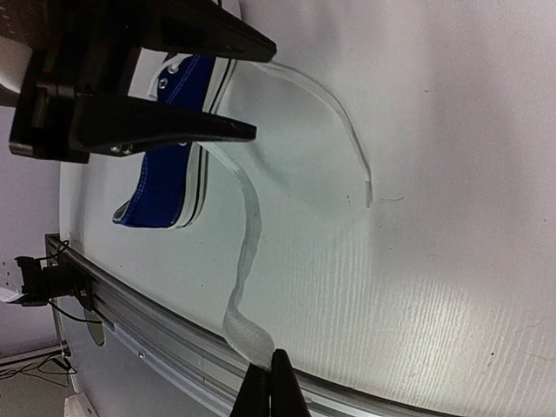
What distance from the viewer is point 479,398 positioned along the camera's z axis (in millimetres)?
143

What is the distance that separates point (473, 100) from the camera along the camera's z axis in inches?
5.86

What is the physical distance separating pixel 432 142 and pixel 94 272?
1.712ft

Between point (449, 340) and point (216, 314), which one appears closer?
point (449, 340)

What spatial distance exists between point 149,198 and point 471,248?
0.25 metres

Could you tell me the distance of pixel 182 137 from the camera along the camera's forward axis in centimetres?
12.1

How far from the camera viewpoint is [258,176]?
0.25m

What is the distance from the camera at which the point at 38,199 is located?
0.57 m

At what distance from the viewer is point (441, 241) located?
16.6cm

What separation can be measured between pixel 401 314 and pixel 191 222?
0.21m

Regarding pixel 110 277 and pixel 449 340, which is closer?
pixel 449 340

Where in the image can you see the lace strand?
[248, 252]

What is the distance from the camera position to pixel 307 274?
0.22 m

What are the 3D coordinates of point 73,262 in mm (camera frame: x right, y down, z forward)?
(-397, 107, 505)

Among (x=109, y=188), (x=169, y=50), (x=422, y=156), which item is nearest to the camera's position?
(x=169, y=50)

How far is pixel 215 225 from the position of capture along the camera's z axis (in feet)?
0.92

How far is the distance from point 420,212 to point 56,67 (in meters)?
0.21

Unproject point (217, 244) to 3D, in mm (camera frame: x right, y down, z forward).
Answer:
(-51, 33, 278)
